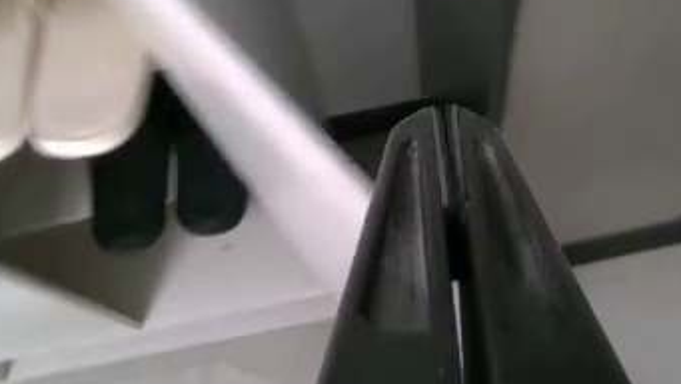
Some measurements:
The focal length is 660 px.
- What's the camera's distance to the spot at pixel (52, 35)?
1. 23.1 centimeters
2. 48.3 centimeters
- 2.
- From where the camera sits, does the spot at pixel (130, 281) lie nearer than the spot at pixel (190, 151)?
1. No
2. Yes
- 1.
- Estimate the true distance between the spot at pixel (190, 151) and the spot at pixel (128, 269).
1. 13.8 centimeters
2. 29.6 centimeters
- 2.
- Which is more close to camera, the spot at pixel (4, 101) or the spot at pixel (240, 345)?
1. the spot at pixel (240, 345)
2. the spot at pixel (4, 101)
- 2.
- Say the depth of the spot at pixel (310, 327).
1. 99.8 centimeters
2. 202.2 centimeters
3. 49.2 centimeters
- 1.
